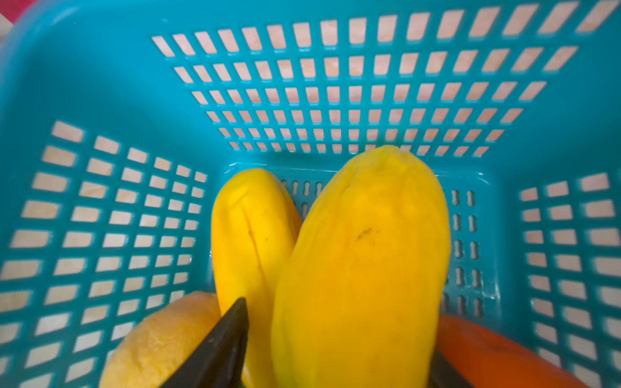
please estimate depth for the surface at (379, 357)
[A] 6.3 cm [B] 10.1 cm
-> [A]
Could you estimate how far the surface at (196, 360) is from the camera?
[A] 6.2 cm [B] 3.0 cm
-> [A]
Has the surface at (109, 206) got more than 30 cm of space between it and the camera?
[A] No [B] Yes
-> [A]
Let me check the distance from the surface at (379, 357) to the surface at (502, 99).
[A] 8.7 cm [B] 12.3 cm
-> [B]
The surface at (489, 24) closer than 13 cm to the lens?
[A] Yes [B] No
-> [A]
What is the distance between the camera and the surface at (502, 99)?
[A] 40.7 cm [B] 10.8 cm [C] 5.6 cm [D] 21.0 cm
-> [B]
